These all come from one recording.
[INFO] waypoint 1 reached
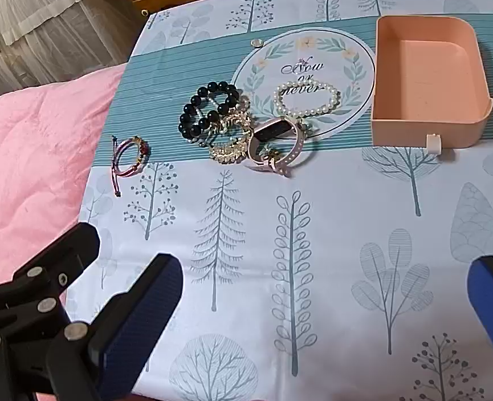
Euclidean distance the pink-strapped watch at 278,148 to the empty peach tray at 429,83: 20 centimetres.
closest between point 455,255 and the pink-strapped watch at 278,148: Point 455,255.
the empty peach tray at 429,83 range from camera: 37 centimetres.
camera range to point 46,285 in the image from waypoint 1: 11 centimetres.
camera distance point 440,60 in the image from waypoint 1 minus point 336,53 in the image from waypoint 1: -6 centimetres.
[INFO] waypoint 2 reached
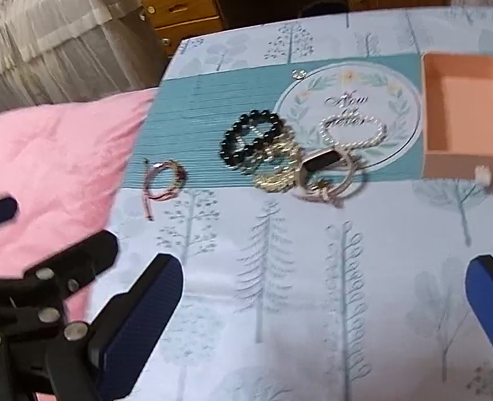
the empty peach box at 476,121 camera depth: 36 centimetres.
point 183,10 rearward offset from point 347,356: 93 centimetres.
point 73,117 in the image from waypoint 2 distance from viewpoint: 91 centimetres.
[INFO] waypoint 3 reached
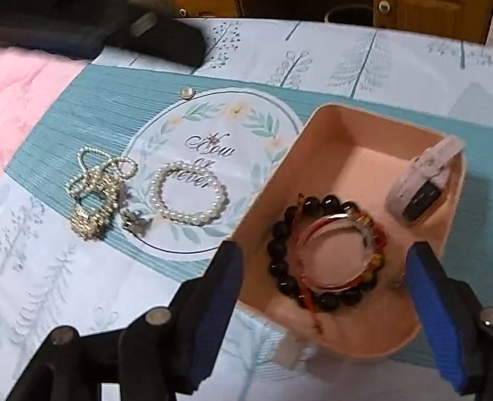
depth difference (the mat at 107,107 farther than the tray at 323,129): 15 centimetres.
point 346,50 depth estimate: 38 centimetres.
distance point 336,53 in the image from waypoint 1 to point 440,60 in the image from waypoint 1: 14 centimetres.
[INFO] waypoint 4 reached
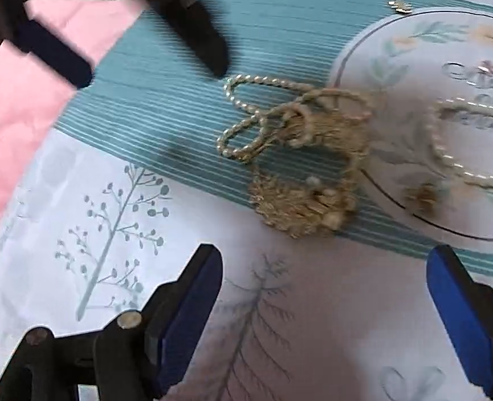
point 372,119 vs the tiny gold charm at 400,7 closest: Point 372,119.
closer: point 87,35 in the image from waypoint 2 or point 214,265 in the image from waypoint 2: Point 214,265 in the image from waypoint 2.
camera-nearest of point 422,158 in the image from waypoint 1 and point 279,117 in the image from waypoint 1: Point 422,158 in the image from waypoint 1.
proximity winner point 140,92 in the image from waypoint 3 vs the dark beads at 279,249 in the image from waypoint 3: The dark beads at 279,249 in the image from waypoint 3.
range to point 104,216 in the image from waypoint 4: 22 centimetres.
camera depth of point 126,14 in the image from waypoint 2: 128 centimetres.
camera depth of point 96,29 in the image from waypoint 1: 129 centimetres.
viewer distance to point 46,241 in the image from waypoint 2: 69 centimetres.
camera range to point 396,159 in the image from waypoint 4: 18 centimetres.
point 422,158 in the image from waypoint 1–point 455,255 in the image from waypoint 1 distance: 11 centimetres.
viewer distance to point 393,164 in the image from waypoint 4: 17 centimetres.
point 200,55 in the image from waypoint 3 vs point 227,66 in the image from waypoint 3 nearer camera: Point 200,55 in the image from waypoint 3.
